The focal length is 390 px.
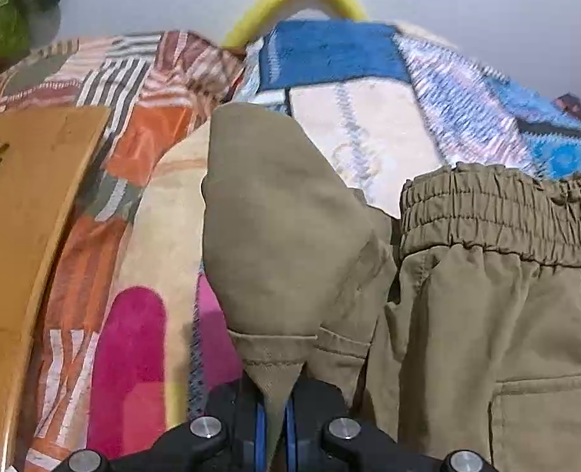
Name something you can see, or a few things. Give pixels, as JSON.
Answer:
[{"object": "khaki pants", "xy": [517, 325]}]

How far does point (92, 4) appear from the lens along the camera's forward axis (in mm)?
1052

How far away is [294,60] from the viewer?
53.4 cm

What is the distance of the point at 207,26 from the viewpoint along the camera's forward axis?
1.188 m

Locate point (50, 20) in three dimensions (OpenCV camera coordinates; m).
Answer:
(-0.847, -0.786, 1.055)

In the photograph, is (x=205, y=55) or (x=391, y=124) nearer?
(x=391, y=124)

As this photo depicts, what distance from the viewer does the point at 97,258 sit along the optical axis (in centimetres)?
37.2

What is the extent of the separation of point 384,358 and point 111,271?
12.43 inches

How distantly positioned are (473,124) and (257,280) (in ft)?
1.539

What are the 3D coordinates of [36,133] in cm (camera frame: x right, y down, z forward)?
(-33.6, -14.1, 43.2)

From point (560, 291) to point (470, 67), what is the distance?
20.95 inches

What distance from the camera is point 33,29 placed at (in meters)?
1.058

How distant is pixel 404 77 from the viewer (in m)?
0.481

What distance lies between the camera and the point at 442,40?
0.595 metres

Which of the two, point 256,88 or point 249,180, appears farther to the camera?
point 256,88

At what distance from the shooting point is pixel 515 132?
0.482 meters

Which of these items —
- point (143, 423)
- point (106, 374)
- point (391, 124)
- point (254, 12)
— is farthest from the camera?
point (254, 12)

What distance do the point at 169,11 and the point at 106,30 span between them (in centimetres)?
23.7
